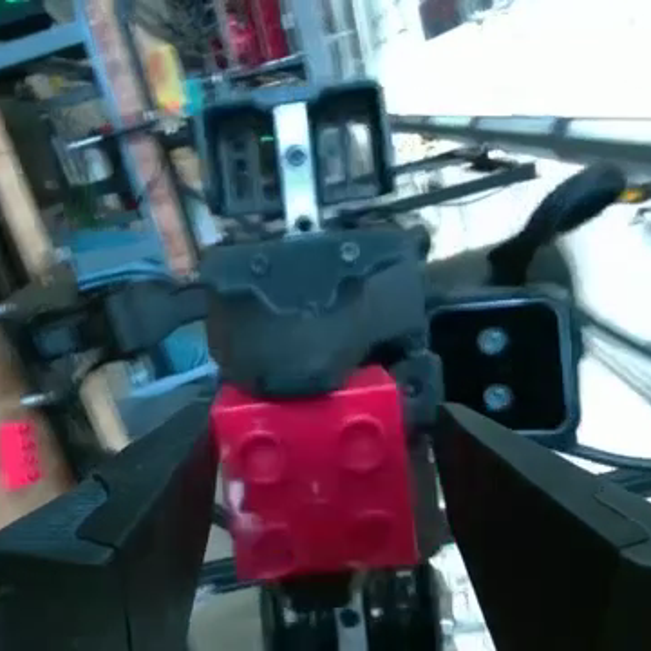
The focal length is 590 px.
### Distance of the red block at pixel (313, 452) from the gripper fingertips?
~0.009 m

